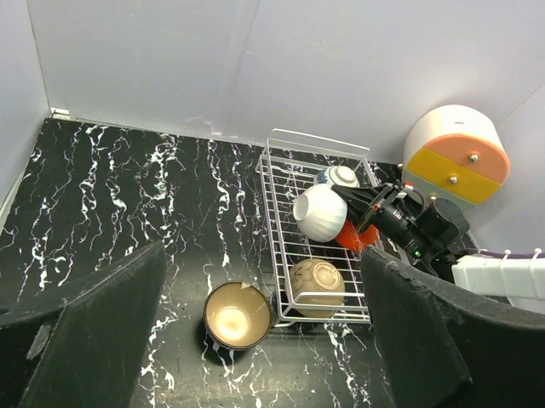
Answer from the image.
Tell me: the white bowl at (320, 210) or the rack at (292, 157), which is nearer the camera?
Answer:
The white bowl
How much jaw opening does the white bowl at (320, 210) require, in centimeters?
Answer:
About 9.7 centimeters
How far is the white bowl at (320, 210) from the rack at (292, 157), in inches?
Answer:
About 13.3 inches
